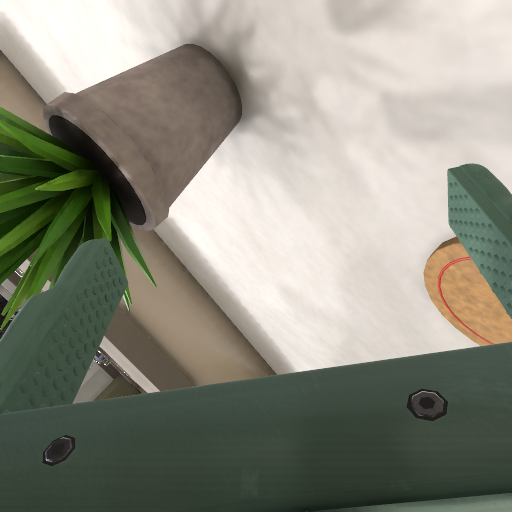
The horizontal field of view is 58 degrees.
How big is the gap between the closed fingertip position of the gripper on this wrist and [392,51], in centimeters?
9.8

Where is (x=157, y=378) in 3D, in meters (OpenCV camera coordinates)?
(-0.130, 0.162, 0.606)

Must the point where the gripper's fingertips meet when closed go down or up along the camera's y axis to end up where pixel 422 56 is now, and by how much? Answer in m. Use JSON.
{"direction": "up", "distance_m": 0.070}

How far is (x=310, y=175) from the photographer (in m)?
0.288

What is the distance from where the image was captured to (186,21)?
0.866 ft

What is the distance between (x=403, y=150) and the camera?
0.728 ft

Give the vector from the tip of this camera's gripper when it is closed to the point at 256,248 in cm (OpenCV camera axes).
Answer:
(-0.5, 0.1, 27.3)

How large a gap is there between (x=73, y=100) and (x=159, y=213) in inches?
2.78

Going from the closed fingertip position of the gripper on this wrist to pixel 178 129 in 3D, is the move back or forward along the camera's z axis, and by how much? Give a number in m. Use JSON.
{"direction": "forward", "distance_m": 0.095}

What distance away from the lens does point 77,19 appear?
349mm

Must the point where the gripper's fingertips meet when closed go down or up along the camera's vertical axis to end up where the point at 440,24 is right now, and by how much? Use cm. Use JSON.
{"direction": "up", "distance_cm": 7.6}

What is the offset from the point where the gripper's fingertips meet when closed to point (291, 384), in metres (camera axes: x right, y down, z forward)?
(-0.001, 0.027, -0.088)

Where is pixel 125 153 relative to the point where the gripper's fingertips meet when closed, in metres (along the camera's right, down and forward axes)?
(-0.070, -0.042, 0.073)

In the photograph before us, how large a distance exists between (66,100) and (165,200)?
0.069m

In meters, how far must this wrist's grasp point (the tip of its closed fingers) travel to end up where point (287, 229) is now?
0.207

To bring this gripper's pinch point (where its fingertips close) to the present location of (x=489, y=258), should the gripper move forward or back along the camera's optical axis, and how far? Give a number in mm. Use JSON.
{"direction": "back", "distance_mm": 38}

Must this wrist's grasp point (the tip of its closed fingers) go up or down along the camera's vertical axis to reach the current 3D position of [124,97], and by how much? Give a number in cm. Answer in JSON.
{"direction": "up", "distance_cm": 7.4}

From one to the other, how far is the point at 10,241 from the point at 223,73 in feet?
0.488

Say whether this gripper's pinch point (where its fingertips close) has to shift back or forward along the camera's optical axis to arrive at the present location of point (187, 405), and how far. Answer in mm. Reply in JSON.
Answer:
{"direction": "back", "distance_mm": 86}

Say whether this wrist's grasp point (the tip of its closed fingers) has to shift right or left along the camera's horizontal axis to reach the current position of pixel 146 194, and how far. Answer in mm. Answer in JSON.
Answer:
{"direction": "left", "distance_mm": 62}
